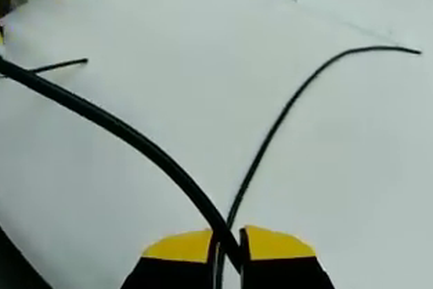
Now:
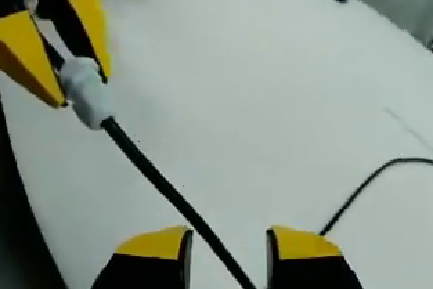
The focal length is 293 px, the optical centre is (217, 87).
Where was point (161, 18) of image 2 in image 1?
[78, 11]
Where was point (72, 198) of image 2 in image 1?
[34, 200]
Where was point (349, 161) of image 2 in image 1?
[297, 76]
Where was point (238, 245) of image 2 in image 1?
[203, 191]
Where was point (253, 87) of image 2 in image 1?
[180, 40]
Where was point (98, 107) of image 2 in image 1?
moved
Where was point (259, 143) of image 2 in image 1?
[197, 87]
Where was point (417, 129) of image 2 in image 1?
[364, 28]
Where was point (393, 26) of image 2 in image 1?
out of view
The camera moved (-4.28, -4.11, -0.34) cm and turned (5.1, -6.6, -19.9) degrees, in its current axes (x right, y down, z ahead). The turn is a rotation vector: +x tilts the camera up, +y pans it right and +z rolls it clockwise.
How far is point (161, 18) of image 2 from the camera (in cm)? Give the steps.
Same point in image 1: (78, 11)
Lens distortion: too large to triangulate
Estimated depth ≈ 56.3 cm
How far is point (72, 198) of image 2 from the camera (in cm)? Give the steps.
Same point in image 1: (34, 200)
Lens distortion: too large to triangulate
Estimated depth ≈ 25.6 cm
